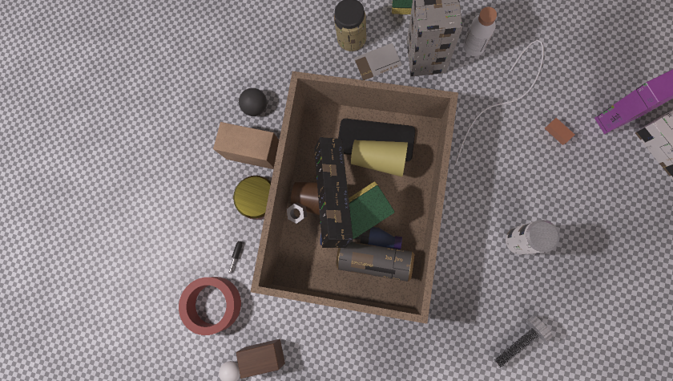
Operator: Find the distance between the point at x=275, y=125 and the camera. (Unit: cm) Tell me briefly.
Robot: Roughly 99.0 cm from the viewpoint.
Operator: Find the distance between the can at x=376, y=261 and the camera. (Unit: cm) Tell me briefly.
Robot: Roughly 83.8 cm from the viewpoint.
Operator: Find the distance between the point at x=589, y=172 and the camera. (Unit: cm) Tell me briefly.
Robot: Roughly 92.7 cm from the viewpoint.
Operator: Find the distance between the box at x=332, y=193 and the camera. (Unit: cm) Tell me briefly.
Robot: Roughly 81.4 cm from the viewpoint.
